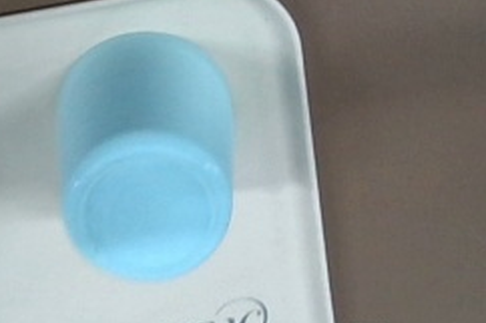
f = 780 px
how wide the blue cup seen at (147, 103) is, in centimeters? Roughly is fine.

roughly 6 cm

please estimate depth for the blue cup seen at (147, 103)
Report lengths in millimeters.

I'd say 268 mm.

